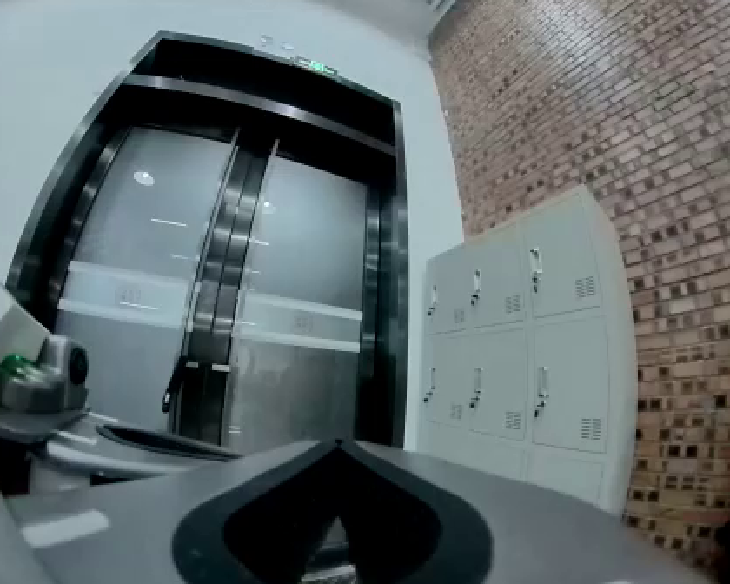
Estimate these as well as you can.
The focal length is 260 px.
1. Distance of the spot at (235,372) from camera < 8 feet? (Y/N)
Y
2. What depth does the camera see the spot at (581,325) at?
Roughly 2.4 feet
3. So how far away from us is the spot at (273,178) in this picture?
Roughly 5.0 feet
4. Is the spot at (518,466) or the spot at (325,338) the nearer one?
The spot at (518,466)
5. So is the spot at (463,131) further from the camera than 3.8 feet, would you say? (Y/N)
Y
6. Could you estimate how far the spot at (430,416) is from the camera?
Roughly 4.0 feet
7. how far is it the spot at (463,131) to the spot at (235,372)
Roughly 8.1 feet
